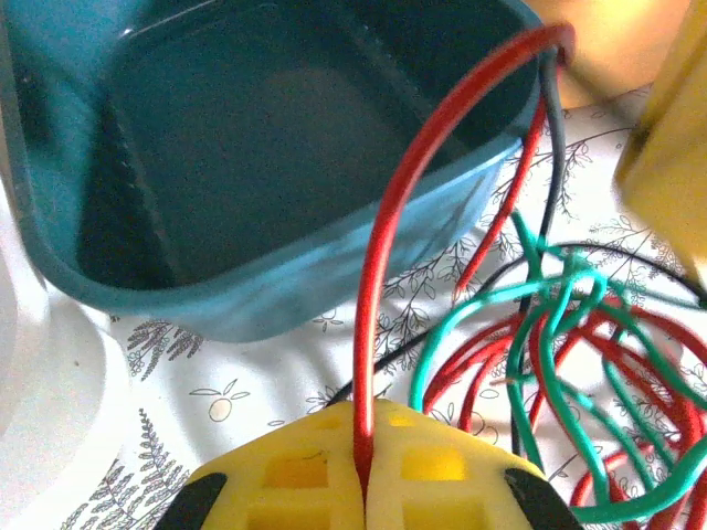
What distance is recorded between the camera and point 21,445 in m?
0.102

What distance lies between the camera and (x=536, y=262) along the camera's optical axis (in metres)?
0.140

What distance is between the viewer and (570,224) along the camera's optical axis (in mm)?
171

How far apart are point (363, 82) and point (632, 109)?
0.126 m

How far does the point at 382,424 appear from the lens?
0.079m

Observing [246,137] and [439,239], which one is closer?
[439,239]

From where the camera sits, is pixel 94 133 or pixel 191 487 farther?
pixel 94 133

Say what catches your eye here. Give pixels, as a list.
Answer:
- red cable (382, 254)

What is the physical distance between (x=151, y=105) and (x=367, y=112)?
0.118m

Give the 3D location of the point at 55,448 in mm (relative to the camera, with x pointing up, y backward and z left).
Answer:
(-50, -115, 82)

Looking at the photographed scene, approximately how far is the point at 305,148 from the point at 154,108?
9.3cm

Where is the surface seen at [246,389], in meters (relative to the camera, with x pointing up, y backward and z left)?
(-0.045, -0.155, 0.040)

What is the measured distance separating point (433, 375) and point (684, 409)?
0.239 ft

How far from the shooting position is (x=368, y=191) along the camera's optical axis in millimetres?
187

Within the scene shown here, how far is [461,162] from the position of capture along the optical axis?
0.111 m

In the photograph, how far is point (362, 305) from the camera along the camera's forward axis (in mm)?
62

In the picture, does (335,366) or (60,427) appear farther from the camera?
(335,366)

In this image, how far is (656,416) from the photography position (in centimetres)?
13.6
